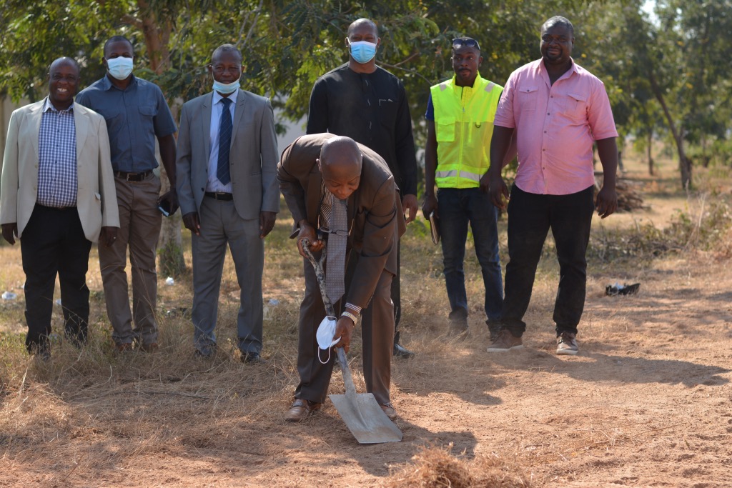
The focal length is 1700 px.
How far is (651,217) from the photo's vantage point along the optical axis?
29.7 meters

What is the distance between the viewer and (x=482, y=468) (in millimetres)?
6767

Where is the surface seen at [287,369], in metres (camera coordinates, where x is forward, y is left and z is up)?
(10.12, 0.47, -0.75)

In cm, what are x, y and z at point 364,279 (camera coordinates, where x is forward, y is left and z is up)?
(774, 0, -16)

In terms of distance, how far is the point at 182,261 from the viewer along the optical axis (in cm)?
1740

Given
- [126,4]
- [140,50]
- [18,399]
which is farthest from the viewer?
[140,50]

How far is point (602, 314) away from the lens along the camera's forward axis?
537 inches

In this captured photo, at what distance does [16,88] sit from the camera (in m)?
16.7

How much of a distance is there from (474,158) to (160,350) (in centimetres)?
246

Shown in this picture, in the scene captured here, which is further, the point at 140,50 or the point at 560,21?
the point at 140,50

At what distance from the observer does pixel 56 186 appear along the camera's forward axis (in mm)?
10134

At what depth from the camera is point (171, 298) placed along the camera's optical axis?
15.3 meters

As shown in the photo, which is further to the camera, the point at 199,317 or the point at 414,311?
the point at 414,311

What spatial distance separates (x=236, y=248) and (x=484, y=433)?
2.95 m

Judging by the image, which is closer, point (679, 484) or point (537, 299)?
point (679, 484)

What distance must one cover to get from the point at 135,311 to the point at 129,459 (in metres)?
3.66

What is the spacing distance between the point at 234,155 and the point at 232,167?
0.08 meters

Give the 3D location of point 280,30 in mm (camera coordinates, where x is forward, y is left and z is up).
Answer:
(15373, 775, 1938)

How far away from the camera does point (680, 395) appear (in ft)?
29.9

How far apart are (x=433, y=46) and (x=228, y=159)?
5025 millimetres

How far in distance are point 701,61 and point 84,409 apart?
38519mm

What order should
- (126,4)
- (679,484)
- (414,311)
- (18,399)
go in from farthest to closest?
(126,4) > (414,311) > (18,399) > (679,484)

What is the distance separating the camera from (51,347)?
10.4 m
